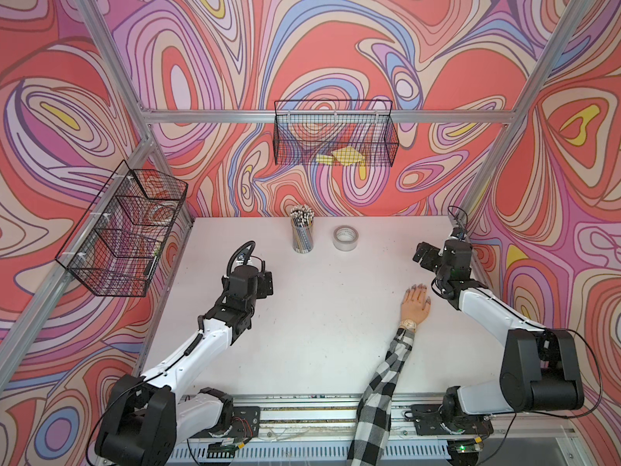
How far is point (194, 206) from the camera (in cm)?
121.7
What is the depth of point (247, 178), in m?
1.117
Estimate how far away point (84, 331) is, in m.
0.700
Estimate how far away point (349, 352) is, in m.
0.871
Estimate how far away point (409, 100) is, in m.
0.909
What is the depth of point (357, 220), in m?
1.256
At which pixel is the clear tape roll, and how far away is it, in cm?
(344, 237), 115.1 cm
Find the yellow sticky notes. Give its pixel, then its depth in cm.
(345, 155), 93.2 cm
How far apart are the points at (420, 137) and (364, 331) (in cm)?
69.7
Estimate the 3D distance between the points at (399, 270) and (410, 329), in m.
0.256
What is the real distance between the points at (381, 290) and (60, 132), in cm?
97.8
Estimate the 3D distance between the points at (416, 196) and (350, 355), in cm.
70.9
